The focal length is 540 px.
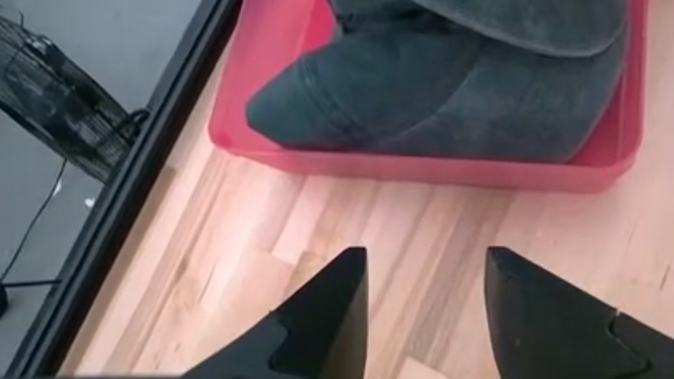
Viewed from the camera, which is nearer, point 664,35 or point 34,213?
point 664,35

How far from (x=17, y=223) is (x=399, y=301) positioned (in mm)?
1830

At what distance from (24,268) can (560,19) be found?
186.7 centimetres

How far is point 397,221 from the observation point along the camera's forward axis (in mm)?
354

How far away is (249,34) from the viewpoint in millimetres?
378

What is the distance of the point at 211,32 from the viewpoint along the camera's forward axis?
454 millimetres

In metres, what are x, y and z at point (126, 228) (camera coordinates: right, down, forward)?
(-0.169, 0.031, 0.449)

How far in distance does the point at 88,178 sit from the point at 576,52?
172.1 cm

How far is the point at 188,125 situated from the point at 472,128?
0.257 meters

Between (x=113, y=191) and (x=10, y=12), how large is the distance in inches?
91.54

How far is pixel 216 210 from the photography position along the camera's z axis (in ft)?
1.378

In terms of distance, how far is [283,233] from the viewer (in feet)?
1.274

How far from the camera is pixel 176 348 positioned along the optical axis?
0.400 m

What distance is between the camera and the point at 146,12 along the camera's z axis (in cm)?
195.3

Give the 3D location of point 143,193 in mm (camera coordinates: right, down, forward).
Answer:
(-157, 3, 451)

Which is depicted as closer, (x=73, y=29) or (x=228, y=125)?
(x=228, y=125)

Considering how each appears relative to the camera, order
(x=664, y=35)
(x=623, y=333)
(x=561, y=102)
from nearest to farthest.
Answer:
(x=623, y=333)
(x=561, y=102)
(x=664, y=35)

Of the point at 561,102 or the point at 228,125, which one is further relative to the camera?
the point at 228,125

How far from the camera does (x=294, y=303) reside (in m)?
0.081

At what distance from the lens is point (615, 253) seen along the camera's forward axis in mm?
291

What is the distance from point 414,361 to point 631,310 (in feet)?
0.417

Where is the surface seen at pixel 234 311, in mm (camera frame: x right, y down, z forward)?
(-71, 86, 388)

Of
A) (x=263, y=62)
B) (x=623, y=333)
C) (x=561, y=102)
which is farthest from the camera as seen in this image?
(x=263, y=62)
